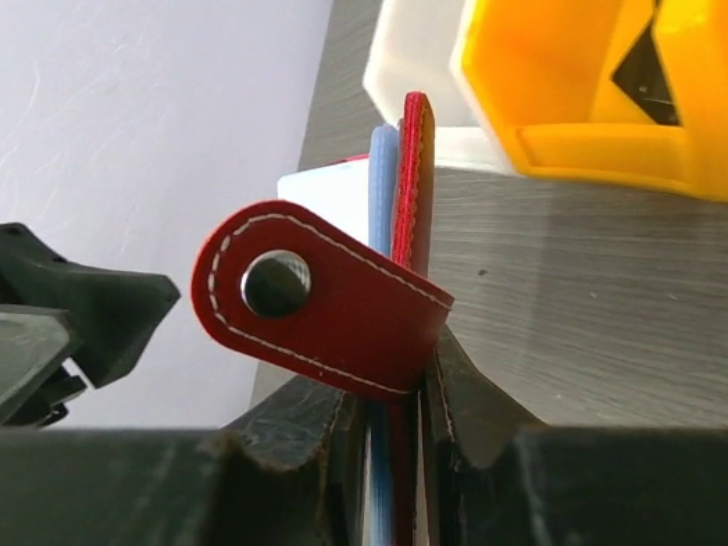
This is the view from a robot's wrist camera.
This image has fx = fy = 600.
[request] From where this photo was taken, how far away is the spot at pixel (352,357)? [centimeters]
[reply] Approx. 9.1 centimeters.
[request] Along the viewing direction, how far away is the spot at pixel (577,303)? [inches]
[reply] Approx. 11.4 inches.
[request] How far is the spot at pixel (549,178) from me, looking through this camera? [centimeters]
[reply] Approx. 28.0 centimeters.
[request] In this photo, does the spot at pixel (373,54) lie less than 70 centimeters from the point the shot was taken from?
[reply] Yes.
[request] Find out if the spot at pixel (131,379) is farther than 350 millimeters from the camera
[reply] Yes.
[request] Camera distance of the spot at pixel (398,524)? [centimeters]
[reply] Approx. 10.8 centimeters.
